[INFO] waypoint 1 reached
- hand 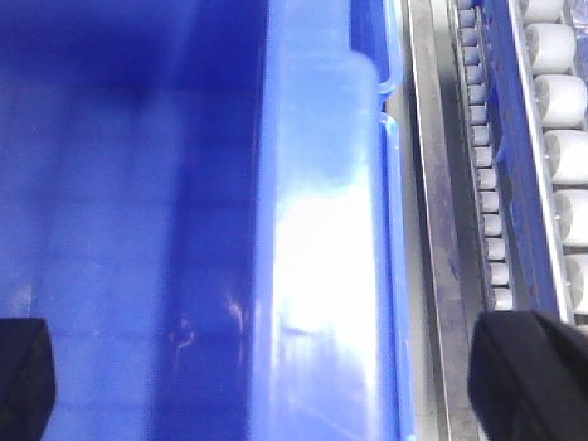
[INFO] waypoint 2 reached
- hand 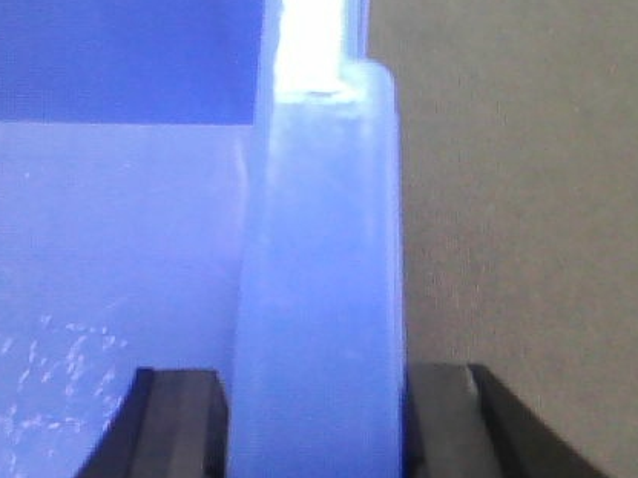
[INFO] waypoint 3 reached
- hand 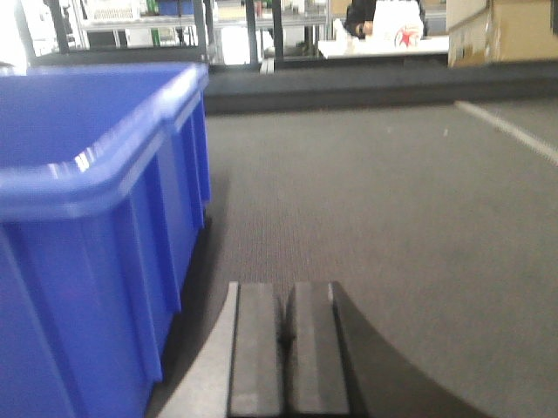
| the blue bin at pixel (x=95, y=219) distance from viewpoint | 199 millimetres |
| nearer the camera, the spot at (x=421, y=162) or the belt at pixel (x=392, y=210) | the belt at pixel (x=392, y=210) |
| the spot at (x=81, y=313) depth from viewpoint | 212 millimetres |
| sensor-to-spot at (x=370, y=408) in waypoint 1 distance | 116 millimetres |
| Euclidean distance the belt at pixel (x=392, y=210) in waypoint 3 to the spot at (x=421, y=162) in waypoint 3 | 169 millimetres |
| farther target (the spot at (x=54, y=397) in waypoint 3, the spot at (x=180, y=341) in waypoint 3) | the spot at (x=180, y=341) in waypoint 3 |
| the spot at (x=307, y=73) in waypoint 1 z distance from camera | 139 millimetres |
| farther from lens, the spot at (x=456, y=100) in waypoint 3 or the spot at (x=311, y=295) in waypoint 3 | the spot at (x=456, y=100) in waypoint 3 |
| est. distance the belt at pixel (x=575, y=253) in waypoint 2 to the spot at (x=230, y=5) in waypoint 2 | 331 millimetres |
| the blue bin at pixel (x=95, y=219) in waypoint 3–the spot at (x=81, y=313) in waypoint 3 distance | 51 millimetres |
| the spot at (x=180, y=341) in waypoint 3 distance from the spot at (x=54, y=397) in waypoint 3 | 107 millimetres |
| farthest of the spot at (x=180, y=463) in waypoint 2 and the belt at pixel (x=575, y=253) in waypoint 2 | the belt at pixel (x=575, y=253) in waypoint 2 |
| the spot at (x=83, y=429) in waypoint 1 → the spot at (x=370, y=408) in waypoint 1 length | 179 millimetres |
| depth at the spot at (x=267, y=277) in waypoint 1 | 124 millimetres |
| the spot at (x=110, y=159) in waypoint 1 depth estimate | 294 millimetres |
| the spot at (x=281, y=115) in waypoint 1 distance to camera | 135 millimetres |
